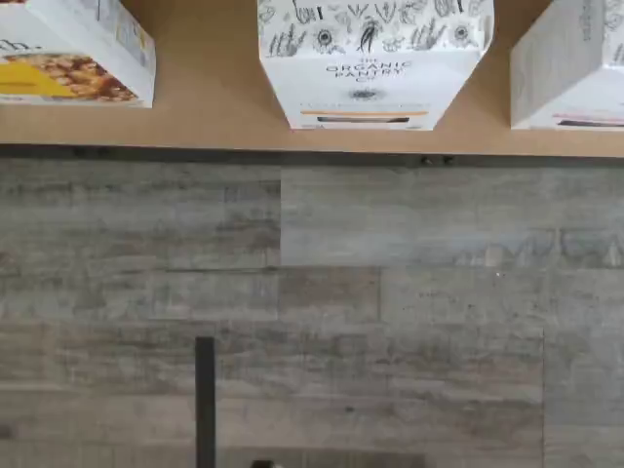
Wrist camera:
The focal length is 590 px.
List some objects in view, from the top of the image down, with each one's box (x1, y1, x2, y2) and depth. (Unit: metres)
white cardboard box: [258, 0, 494, 130], 0.325 m
white cardboard box: [0, 0, 156, 107], 0.361 m
white cardboard box: [511, 0, 624, 130], 0.359 m

